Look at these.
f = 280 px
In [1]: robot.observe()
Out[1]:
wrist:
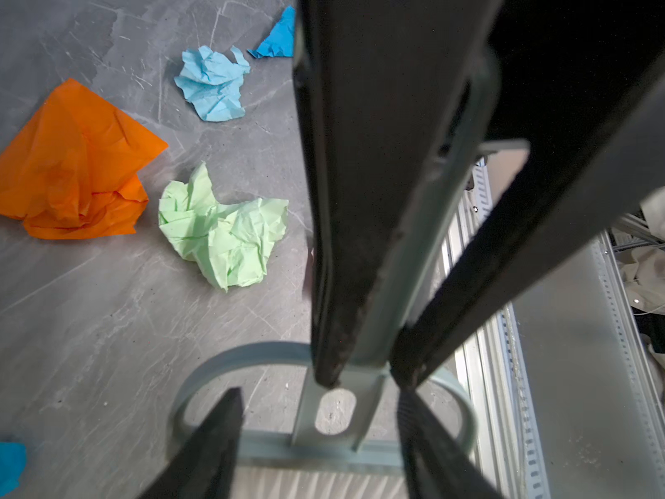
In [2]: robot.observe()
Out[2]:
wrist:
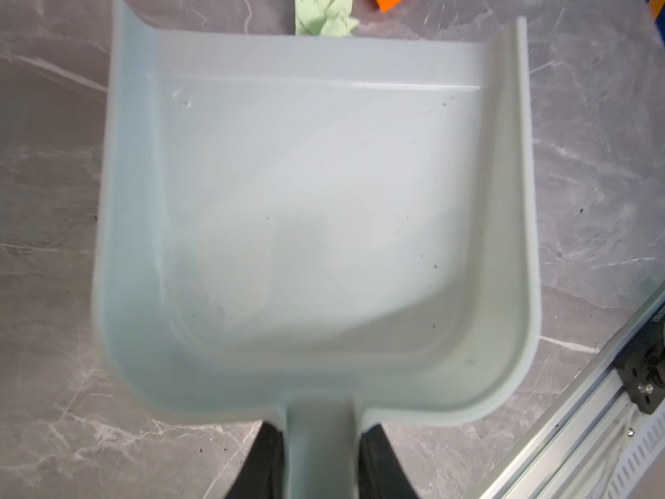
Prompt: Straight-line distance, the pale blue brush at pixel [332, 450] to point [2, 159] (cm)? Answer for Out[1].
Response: 26.0 centimetres

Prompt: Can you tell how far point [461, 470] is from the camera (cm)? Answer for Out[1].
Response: 6.3 centimetres

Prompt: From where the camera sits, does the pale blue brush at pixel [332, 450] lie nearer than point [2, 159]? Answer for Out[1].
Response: Yes

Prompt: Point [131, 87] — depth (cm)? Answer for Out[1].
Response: 22.8 centimetres

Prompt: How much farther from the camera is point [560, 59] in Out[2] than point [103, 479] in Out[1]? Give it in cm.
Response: 28.2 centimetres

